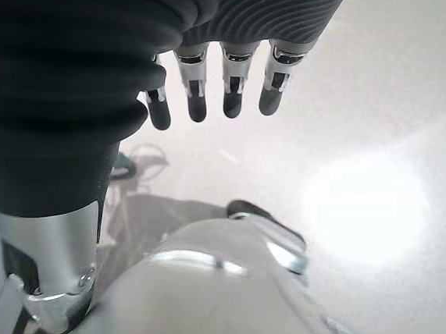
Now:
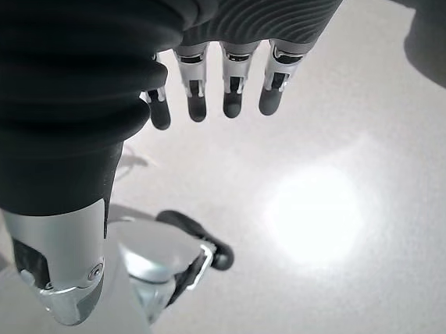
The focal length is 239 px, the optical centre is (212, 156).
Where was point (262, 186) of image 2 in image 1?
[328, 174]
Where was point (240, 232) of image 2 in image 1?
[308, 220]
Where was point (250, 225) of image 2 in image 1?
[317, 213]
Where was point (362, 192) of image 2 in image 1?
[439, 179]
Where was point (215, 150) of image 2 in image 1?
[279, 140]
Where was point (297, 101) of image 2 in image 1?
[365, 87]
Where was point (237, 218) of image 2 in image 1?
[303, 207]
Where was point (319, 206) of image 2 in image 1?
[391, 194]
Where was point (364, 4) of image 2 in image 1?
out of view
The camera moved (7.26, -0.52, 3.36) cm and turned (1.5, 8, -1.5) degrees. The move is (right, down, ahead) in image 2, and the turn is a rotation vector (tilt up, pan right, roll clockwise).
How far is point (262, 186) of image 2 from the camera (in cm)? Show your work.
Match in image 1: (328, 174)
Lens distortion: small
Without the rotation = (328, 174) rotated by (-1.5, -8, 1.5) degrees = (289, 182)
Disparity in x = 289 - 262 = 27 px
Pixels from centre = 289 - 212 = 77 px
Depth = (focal length * move right - pixels from centre * move ahead) / disparity = (239 * 7.26 - 77 * 3.36) / 27 = (1735.14 - 258.72) / 27 = 1476.42 / 27 = 54.7 cm
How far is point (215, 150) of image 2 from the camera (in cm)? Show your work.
Match in image 1: (279, 140)
Lens distortion: small
Without the rotation = (279, 140) rotated by (-1.5, -8, 1.5) degrees = (244, 148)
Disparity in x = 244 - 215 = 29 px
Pixels from centre = 244 - 212 = 32 px
Depth = (focal length * move right - pixels from centre * move ahead) / disparity = (239 * 7.26 - 32 * 3.36) / 29 = (1735.14 - 107.52) / 29 = 1627.62 / 29 = 56.1 cm
